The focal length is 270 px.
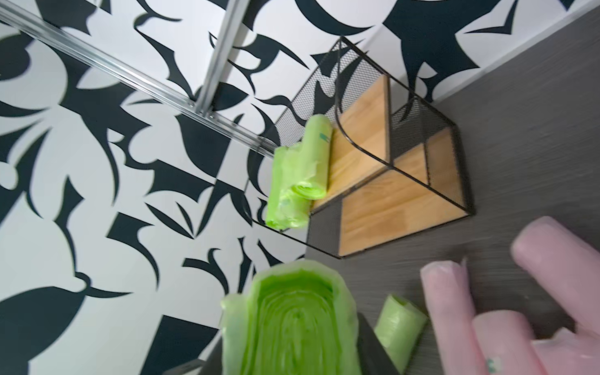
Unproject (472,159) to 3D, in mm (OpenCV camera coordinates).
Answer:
(263, -40, 412)

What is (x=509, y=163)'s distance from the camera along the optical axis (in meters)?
0.362

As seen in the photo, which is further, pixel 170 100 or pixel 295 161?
pixel 170 100

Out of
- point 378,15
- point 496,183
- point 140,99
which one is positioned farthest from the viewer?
point 140,99

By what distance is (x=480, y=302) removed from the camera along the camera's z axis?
1.110ft

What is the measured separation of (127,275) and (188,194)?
21.0 cm

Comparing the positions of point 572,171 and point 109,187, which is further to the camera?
point 109,187

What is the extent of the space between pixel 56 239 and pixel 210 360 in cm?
68.9

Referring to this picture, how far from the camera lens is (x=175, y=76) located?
68.4cm

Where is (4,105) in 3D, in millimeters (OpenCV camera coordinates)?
(-633, -166, 584)

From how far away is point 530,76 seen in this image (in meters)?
0.375

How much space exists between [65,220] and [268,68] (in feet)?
1.722

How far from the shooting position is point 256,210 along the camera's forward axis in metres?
0.802

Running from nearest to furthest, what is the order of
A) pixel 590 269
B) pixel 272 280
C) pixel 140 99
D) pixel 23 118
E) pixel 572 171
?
pixel 272 280, pixel 590 269, pixel 572 171, pixel 23 118, pixel 140 99

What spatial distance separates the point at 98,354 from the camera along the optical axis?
1.855 feet

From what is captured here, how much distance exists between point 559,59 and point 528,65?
1.47 inches

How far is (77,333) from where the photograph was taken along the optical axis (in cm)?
55.7

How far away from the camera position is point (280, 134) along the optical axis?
787 mm

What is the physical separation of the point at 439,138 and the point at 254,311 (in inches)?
18.50

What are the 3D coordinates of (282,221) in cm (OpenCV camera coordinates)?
(-2.8, 4.9, 44.6)

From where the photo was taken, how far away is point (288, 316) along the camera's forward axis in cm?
7.7

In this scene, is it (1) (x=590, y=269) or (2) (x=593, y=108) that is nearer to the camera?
(1) (x=590, y=269)

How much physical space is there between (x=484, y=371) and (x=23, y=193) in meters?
0.815
